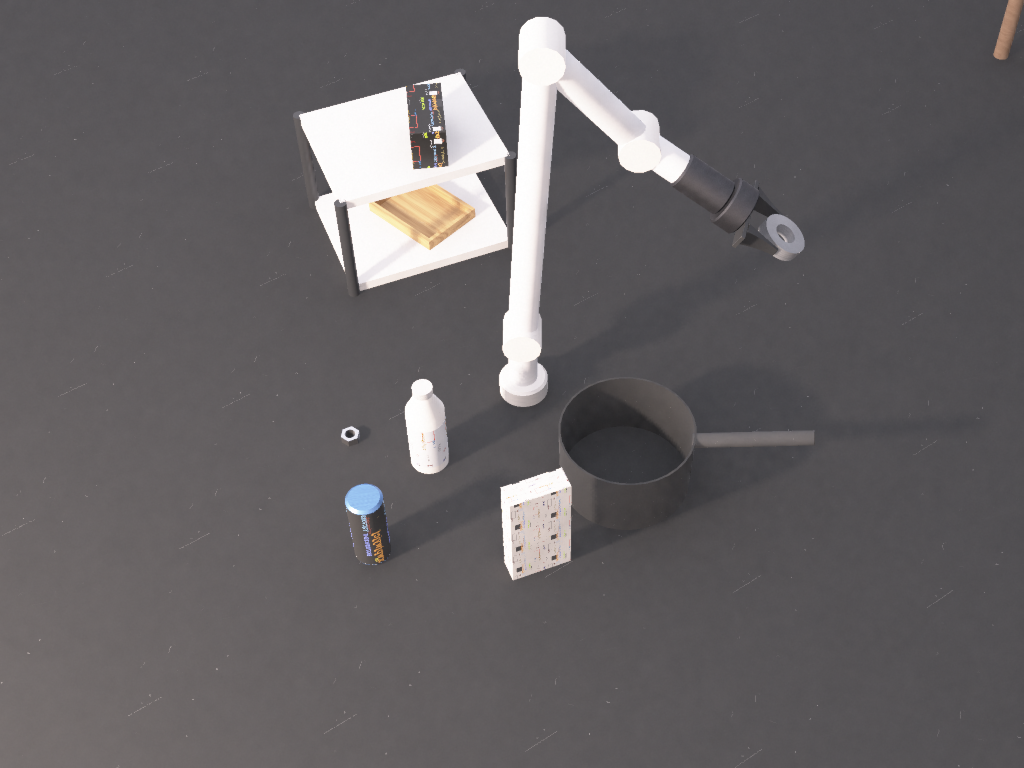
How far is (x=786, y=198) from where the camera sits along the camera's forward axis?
255.1cm

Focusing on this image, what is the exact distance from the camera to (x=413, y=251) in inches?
97.01

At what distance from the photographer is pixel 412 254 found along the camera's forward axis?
2459 mm

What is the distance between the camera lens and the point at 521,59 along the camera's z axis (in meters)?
1.751

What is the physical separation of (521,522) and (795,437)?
16.21 inches

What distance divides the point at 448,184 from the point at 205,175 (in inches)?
17.82

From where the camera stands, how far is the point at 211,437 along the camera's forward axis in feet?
7.327

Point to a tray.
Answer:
(425,214)

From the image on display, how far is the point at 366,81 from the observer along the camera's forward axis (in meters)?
2.797

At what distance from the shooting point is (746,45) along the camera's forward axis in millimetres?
2840

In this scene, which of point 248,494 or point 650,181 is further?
point 650,181

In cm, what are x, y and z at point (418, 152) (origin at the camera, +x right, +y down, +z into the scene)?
(-14.9, -37.0, 229.1)

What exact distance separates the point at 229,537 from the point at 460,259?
2.144ft

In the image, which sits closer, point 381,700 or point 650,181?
point 381,700

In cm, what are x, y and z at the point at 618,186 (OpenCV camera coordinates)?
(19.2, -35.6, 258.3)

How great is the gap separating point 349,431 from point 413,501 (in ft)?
0.543

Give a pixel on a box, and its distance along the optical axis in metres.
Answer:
(427,126), 2.271 metres

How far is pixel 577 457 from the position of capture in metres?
2.185
